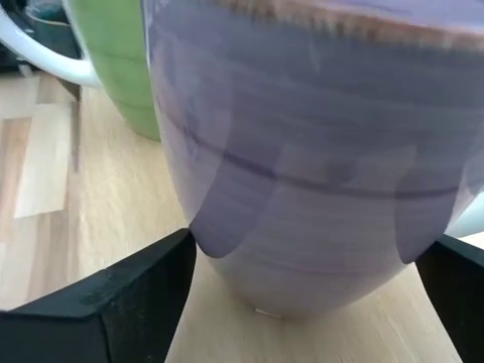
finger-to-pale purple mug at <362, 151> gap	2.1 inches
